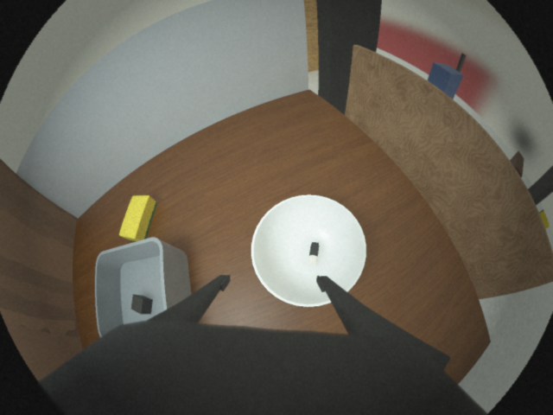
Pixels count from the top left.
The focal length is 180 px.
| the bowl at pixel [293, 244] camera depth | 32.1 cm |
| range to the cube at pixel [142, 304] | 26.2 cm |
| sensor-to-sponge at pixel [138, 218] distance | 35.1 cm |
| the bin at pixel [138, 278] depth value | 32.0 cm |
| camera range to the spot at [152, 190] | 43.4 cm |
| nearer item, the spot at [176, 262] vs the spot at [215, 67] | the spot at [176, 262] |
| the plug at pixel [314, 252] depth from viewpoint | 29.7 cm |
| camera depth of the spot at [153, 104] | 38.8 cm |
